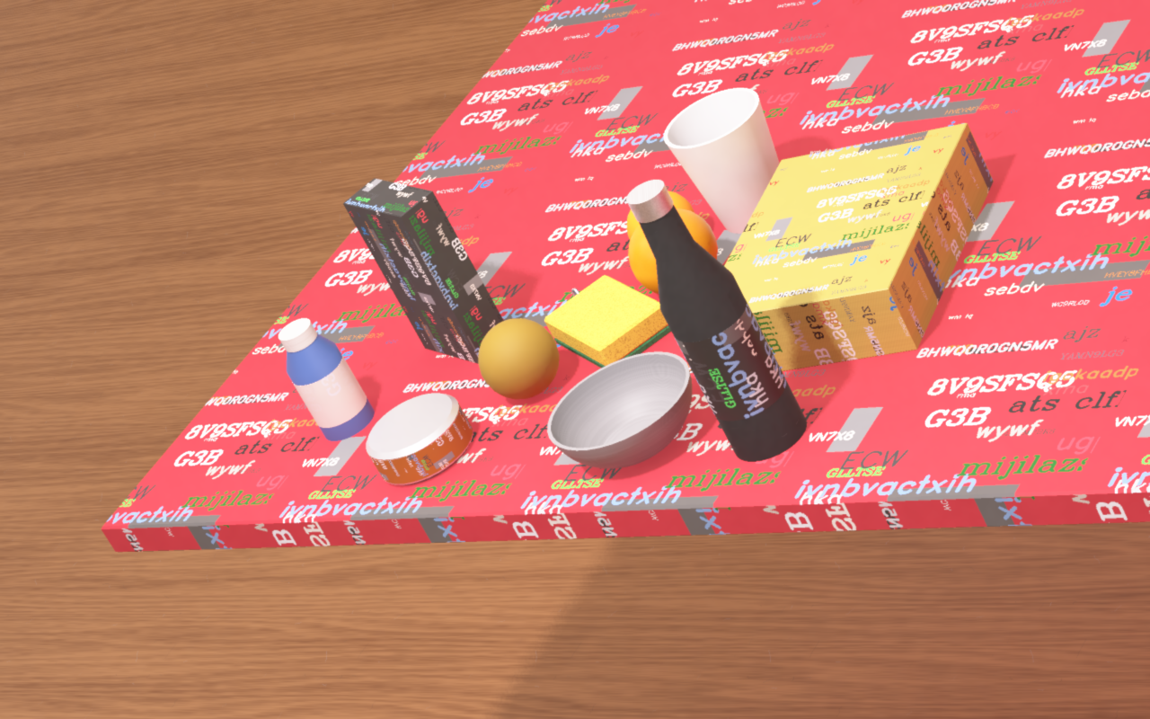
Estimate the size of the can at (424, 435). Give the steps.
Real span ~ 8.3 cm
Endpoints: (375, 464), (464, 414)
Span in pixels = sqrt((464 - 375)**2 + (464 - 414)**2) = 102 px
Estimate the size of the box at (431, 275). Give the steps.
Real span ~ 17.3 cm
Endpoints: (377, 179), (477, 356)
Span in pixels = sqrt((477 - 377)**2 + (356 - 179)**2) = 203 px
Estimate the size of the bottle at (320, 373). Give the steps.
Real span ~ 11.0 cm
Endpoints: (290, 323), (355, 433)
Span in pixels = sqrt((355 - 290)**2 + (433 - 323)**2) = 128 px
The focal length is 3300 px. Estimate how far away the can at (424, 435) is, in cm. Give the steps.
Depth = focal length * real span / span in pixels = 3300 * 8.3 / 102 = 268.5 cm
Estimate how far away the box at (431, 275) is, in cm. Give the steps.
Depth = focal length * real span / span in pixels = 3300 * 17.3 / 203 = 281.2 cm
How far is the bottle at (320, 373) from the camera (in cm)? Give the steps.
Depth = focal length * real span / span in pixels = 3300 * 11.0 / 128 = 283.6 cm
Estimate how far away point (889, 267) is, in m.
2.514
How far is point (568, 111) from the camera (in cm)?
315.6
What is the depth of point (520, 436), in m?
2.680
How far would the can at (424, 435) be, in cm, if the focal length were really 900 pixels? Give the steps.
Depth = focal length * real span / span in pixels = 900 * 8.3 / 102 = 73.2 cm
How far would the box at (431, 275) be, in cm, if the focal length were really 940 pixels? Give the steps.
Depth = focal length * real span / span in pixels = 940 * 17.3 / 203 = 80.1 cm
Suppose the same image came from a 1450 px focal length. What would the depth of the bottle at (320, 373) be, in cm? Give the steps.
Depth = focal length * real span / span in pixels = 1450 * 11.0 / 128 = 124.6 cm
